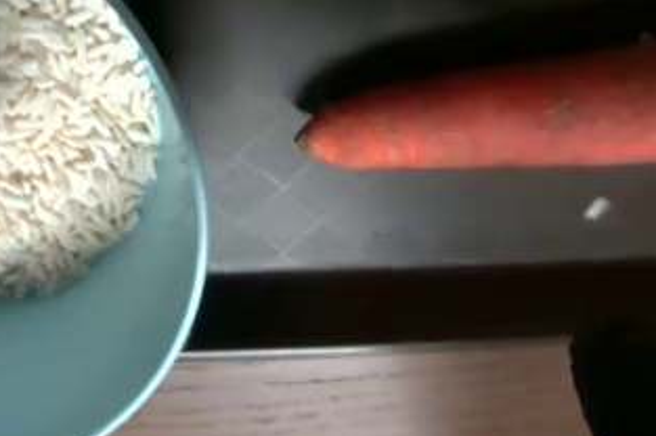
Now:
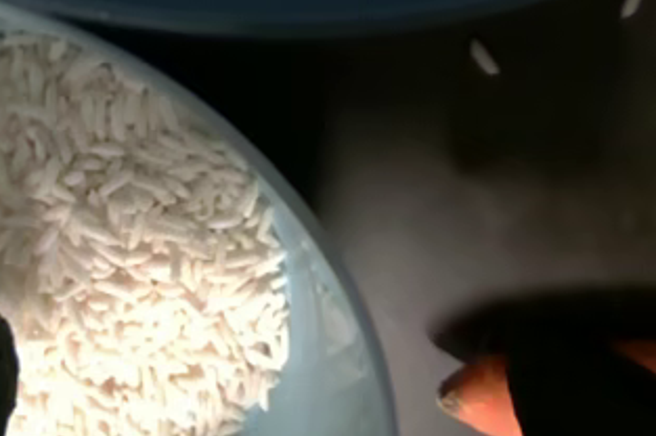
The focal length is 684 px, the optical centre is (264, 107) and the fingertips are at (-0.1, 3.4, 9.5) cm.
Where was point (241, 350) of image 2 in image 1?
[121, 131]
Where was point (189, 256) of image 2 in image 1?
[53, 51]
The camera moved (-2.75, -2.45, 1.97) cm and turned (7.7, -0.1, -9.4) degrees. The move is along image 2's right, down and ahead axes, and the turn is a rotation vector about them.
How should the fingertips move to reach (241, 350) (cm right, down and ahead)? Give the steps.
Match in image 1: (121, 131)
Lens distortion: small
Without the rotation = (121, 131) rotated by (-7.7, 0.1, 9.4) degrees = (111, 200)
Disparity in y = 200 - 350 = -150 px
Pixels from centre = 200 - 107 = 93 px
Depth = (focal length · move down - pixels from centre · move ahead) / disparity = (684 · (-2.45) - 93 · 1.97) / (-150) = (-1675.8 - 183.21) / (-150) = -1859.01 / (-150) = 12.4 cm
Right of the camera = (x - centre x) · depth / focal length = (241 - 264) · 12.4 / 684 = -0.4 cm
Down from the camera = (y - centre y) · depth / focal length = (350 - 107) · 12.4 / 684 = 4.4 cm
From the fingertips = (right, down, depth) - fingertips = (-0.4, 4.4, 12.4) - (-0.1, 3.4, 9.5) = (-0.3, 1.0, 2.9) cm
If I closed now, would that point be between the fingertips? no
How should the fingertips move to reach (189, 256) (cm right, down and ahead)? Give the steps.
Match in image 1: (53, 51)
Lens distortion: small
Without the rotation = (53, 51) rotated by (-7.7, 0.1, 9.4) degrees = (60, 109)
Disparity in y = 109 - 256 = -147 px
Pixels from centre = 109 - 107 = 2 px
Depth = (focal length · move down - pixels from centre · move ahead) / disparity = (684 · (-2.45) - 2 · 1.97) / (-147) = (-1675.8 - 3.94) / (-147) = -1679.74 / (-147) = 11.4 cm
Right of the camera = (x - centre x) · depth / focal length = (189 - 264) · 11.4 / 684 = -1.2 cm
Down from the camera = (y - centre y) · depth / focal length = (256 - 107) · 11.4 / 684 = 2.5 cm
From the fingertips = (right, down, depth) - fingertips = (-1.2, 2.5, 11.4) - (-0.1, 3.4, 9.5) = (-1.1, -0.9, 1.9) cm
If I closed now, would that point be between the fingertips? no
